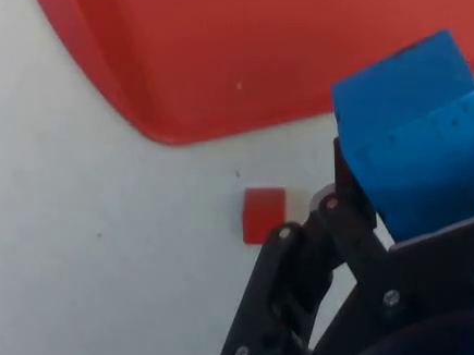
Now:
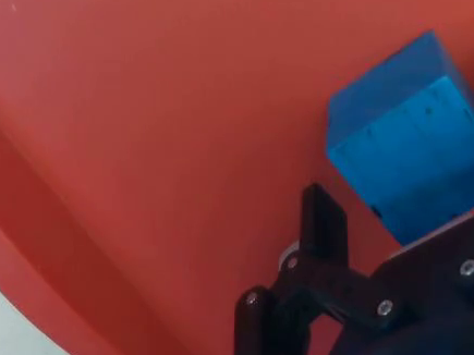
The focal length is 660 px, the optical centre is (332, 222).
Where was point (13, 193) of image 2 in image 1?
out of view
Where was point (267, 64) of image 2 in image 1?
out of view
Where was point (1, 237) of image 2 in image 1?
out of view
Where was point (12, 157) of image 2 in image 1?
out of view
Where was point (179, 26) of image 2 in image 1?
out of view
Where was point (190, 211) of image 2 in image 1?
out of view
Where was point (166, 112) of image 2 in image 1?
out of view
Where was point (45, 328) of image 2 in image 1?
out of view
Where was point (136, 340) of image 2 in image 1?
[105, 33]
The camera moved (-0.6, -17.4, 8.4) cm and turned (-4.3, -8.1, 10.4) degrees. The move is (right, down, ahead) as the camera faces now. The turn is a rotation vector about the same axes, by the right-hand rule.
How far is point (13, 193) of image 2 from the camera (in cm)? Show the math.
Same point in image 1: out of view, so can't triangulate
Depth ≈ 26.8 cm
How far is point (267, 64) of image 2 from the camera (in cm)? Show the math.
Same point in image 1: out of view, so can't triangulate
Depth ≈ 25.6 cm
